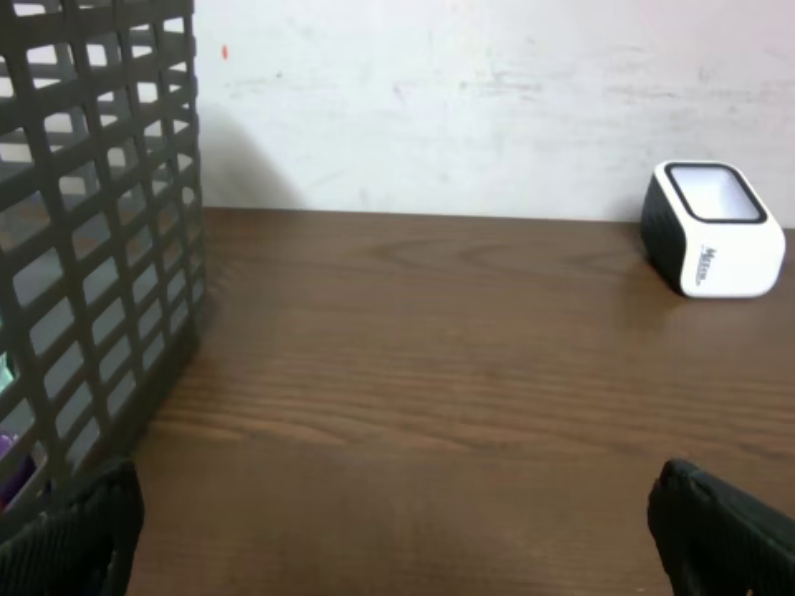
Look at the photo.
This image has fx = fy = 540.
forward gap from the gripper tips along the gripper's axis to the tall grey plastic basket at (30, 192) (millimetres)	115
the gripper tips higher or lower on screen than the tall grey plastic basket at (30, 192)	lower
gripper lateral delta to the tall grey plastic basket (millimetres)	128 to the left
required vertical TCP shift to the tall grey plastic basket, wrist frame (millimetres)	23 up
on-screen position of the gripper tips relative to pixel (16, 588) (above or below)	above
